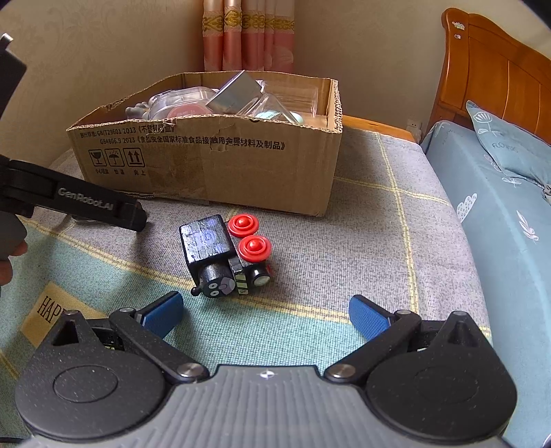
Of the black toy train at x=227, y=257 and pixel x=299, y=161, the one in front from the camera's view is the black toy train at x=227, y=257.
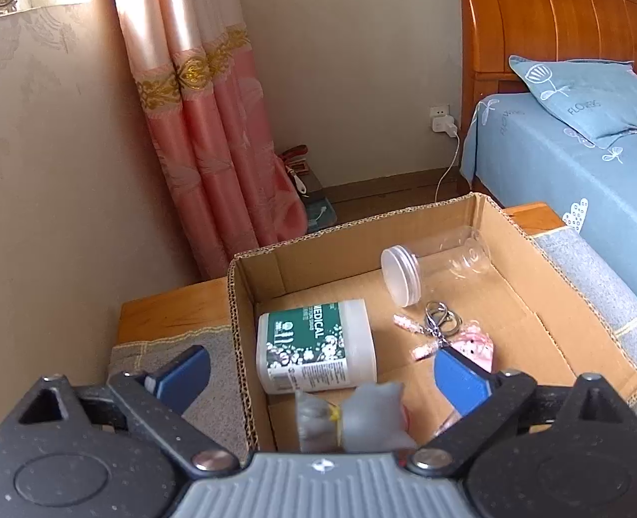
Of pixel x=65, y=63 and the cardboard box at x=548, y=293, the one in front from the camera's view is the cardboard box at x=548, y=293.
